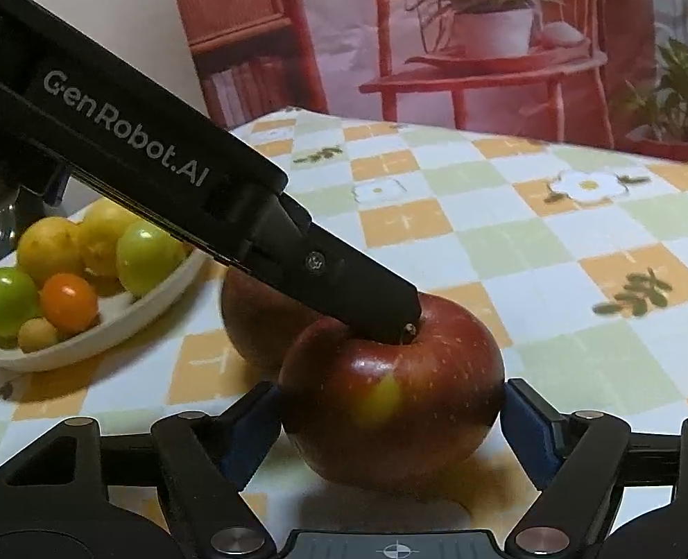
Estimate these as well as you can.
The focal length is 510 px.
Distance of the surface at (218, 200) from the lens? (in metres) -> Estimated at 0.091 m.
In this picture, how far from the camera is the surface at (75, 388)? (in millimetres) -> It's about 263 mm away.
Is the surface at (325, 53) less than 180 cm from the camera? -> Yes.
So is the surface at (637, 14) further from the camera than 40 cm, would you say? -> Yes.
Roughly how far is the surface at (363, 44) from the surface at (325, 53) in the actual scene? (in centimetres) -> They're about 6.5 cm apart.
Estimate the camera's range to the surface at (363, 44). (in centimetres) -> It's about 81.7 cm away.
